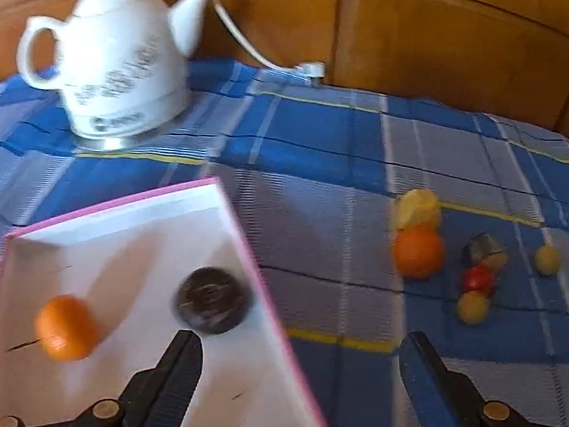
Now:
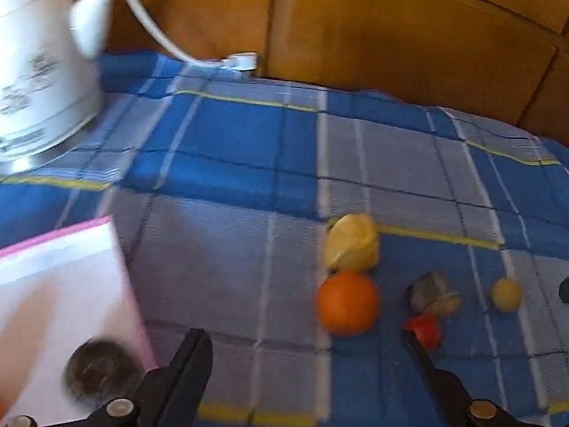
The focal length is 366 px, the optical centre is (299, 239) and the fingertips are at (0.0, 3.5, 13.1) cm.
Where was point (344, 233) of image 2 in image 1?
[411, 201]
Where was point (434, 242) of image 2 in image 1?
[485, 217]
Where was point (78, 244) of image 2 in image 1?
[185, 200]
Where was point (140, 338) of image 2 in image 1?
[248, 270]
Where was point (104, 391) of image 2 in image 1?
[213, 310]
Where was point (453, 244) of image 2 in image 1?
[501, 219]
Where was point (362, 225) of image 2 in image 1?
[426, 195]
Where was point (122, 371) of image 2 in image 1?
[230, 294]
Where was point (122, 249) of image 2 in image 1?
[229, 204]
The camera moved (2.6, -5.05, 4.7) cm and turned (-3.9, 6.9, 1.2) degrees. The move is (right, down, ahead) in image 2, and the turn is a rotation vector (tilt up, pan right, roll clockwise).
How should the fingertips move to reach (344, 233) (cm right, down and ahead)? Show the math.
Match in image 1: (411, 201)
Lens distortion: small
Corrected for the turn = (411, 201) rotated by (3.9, -6.9, -1.2) degrees = (364, 175)
Disparity in y = 175 - 233 = -58 px
Pixels from centre = 175 - 239 = -64 px
Depth = (focal length × move down - pixels from centre × move ahead) / disparity = (366 × (-5.05) - (-64) × 4.7) / (-58) = (-1848.3 - (-300.8)) / (-58) = -1547.5 / (-58) = 26.7 cm
Right of the camera = (x - centre x) × depth / focal length = (344 - 299) × 26.7 / 366 = 3.3 cm
Down from the camera = (y - centre y) × depth / focal length = (233 - 239) × 26.7 / 366 = -0.4 cm
Offset = (right, down, depth) - fingertips = (3.3, -0.4, 26.7) - (0.0, 3.5, 13.1) = (3.3, -3.9, 13.6) cm
Is that point where the fingertips would close? no
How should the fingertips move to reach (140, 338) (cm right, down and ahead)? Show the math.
Match in image 1: (248, 270)
Lens distortion: too large to triangulate
Depth by eye ≈ 17.4 cm
Right of the camera ≈ -8.3 cm
Down from the camera ≈ 5.2 cm
Offset = (right, down, depth) - fingertips = (-8.3, 5.2, 17.4) - (0.0, 3.5, 13.1) = (-8.3, 1.7, 4.3) cm
Is that point where the fingertips would close? no
